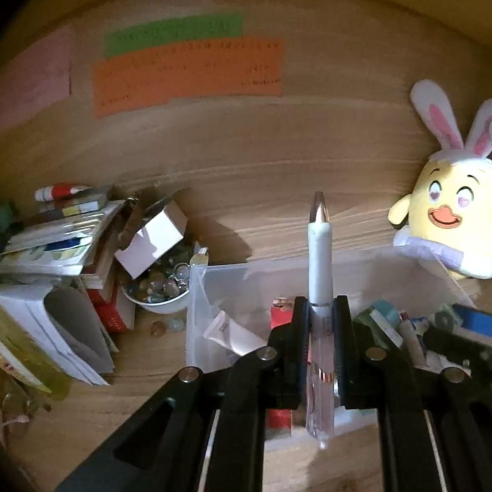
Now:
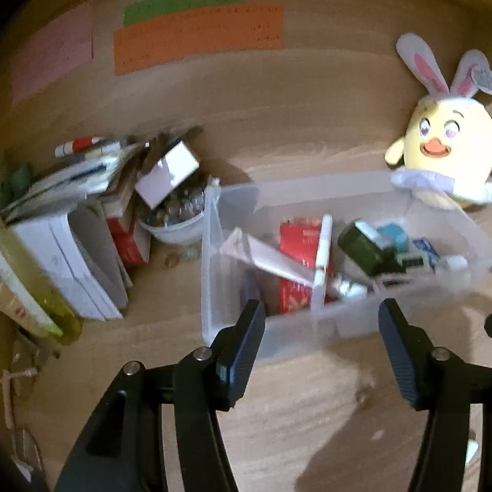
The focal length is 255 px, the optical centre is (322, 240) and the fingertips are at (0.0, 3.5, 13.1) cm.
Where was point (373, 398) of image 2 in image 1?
[358, 486]
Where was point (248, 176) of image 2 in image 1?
[239, 237]
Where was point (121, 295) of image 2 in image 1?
[106, 363]
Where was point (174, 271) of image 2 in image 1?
[160, 341]
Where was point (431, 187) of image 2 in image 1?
[437, 260]
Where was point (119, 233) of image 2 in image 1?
[101, 303]
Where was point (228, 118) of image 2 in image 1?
[219, 174]
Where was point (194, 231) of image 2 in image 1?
[180, 306]
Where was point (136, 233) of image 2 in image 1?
[119, 301]
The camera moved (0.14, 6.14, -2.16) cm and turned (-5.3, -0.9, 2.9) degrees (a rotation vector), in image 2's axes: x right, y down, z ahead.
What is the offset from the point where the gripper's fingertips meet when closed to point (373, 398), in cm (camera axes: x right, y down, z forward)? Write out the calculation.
Match in image 1: (358, 486)
Lens distortion: too large to triangulate
Estimated depth ≈ 17.3 cm
Right of the camera ≈ 4.1 cm
Down from the camera ≈ 12.6 cm
From the fingertips = (right, down, depth) - fingertips = (4.1, 12.6, 17.3) - (0.0, 3.5, 13.1) = (4.1, 9.1, 4.2) cm
Between the fingers? no
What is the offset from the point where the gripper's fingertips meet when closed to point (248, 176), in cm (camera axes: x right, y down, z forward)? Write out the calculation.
Match in image 1: (239, 237)
Lens distortion: too large to triangulate
Estimated depth ≈ 34.3 cm
Right of the camera ≈ -10.5 cm
Down from the camera ≈ -9.1 cm
From the fingertips = (right, down, depth) - fingertips = (-10.5, -9.1, 34.3) - (0.0, 3.5, 13.1) = (-10.5, -12.6, 21.2) cm
Between the fingers? no
